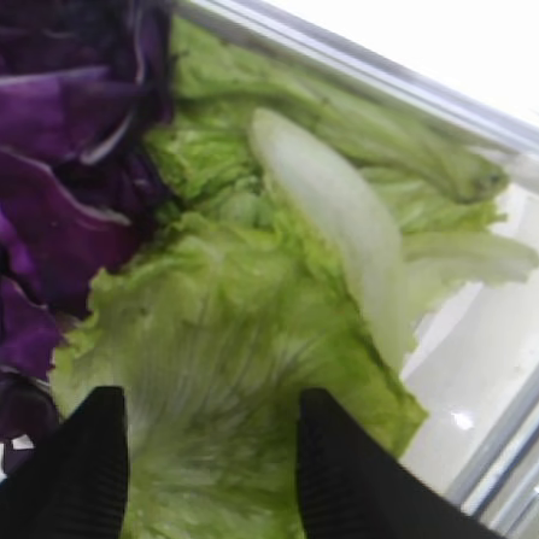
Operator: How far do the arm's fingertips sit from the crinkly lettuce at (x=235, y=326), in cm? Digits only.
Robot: 2.2
